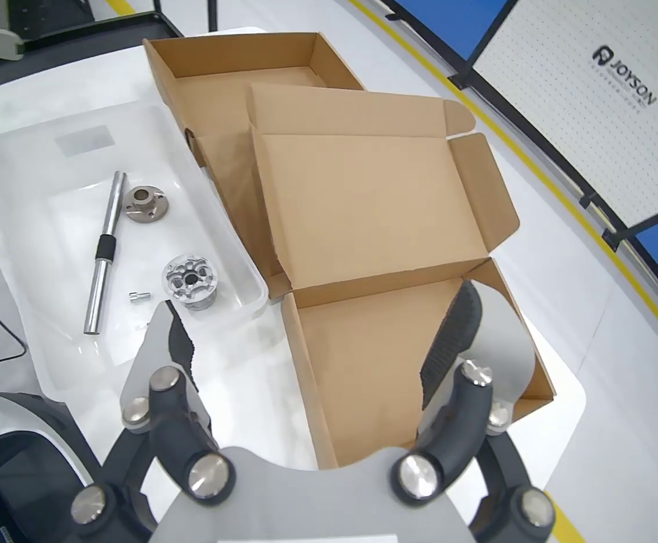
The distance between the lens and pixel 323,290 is 334 mm.
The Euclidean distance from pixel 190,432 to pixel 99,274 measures 343 mm.
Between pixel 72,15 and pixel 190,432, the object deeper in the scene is pixel 72,15.
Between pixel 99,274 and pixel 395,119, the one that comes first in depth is pixel 99,274.
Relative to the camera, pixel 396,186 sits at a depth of 383 mm.
